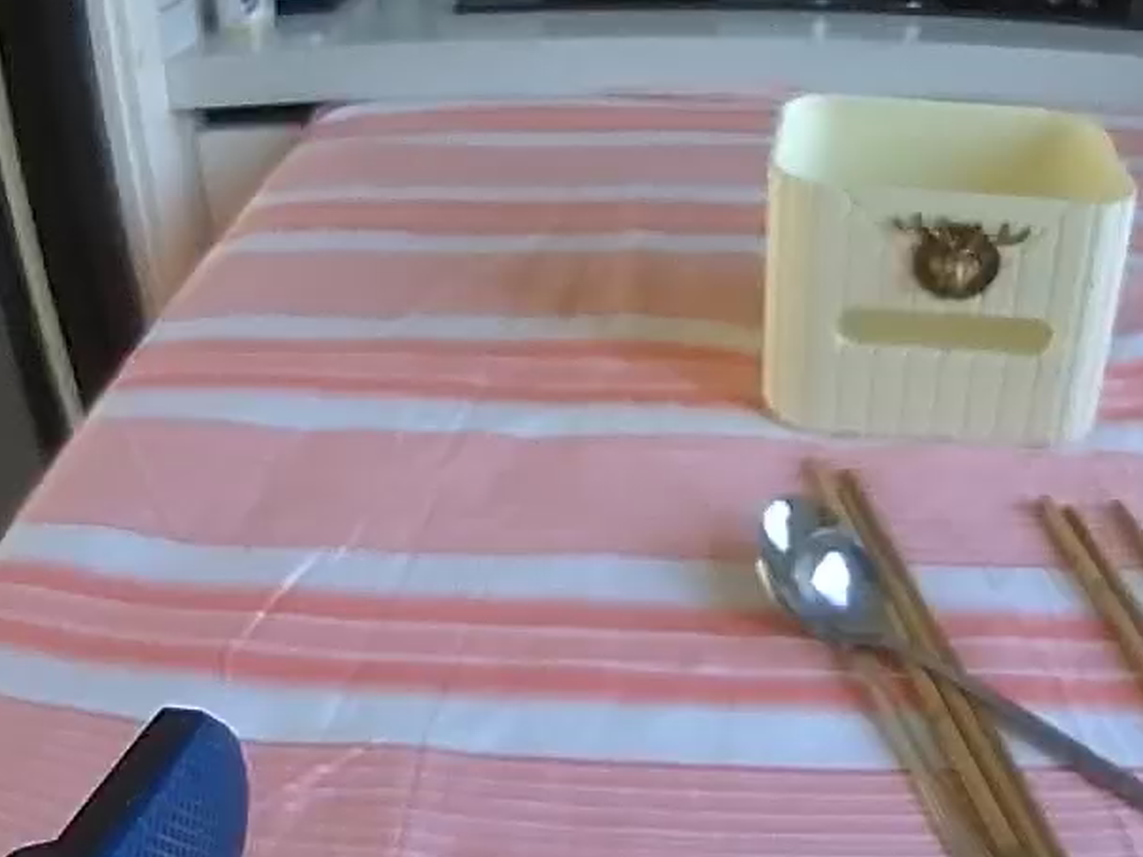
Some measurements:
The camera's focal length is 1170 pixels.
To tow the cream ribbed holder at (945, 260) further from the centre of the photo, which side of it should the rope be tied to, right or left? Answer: right
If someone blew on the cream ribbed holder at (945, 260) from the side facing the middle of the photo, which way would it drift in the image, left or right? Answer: right
